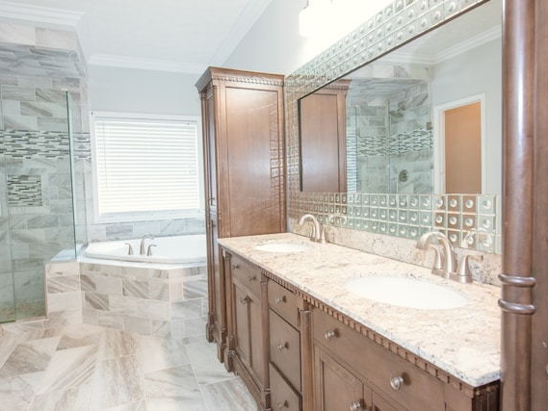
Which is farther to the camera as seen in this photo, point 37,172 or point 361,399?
point 37,172

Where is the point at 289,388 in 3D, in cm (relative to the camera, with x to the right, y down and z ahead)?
(6, 76, 145)

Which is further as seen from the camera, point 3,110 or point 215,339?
point 3,110

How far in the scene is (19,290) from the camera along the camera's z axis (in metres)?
3.25

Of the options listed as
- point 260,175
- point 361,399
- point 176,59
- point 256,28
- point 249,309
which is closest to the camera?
point 361,399

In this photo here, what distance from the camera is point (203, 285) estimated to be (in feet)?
9.41

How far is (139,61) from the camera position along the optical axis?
3.88m

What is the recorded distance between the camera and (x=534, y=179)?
55cm

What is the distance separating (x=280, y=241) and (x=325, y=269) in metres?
0.83

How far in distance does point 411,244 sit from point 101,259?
275 cm

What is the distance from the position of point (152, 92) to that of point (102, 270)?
211cm

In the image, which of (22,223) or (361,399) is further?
(22,223)

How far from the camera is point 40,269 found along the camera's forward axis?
332cm

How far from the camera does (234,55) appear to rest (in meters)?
3.59

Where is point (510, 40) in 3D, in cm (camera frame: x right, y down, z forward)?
(38, -27, 57)

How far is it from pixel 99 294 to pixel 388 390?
2.86 m

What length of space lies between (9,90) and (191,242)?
2307 millimetres

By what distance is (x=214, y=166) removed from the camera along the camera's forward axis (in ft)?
8.22

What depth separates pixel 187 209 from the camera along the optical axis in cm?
425

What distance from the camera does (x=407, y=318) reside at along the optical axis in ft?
2.89

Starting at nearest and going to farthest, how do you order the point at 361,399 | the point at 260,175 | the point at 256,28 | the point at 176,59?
the point at 361,399
the point at 260,175
the point at 256,28
the point at 176,59

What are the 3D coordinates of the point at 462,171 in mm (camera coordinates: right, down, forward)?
(665, -119, 1251)

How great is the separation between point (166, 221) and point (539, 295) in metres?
3.96
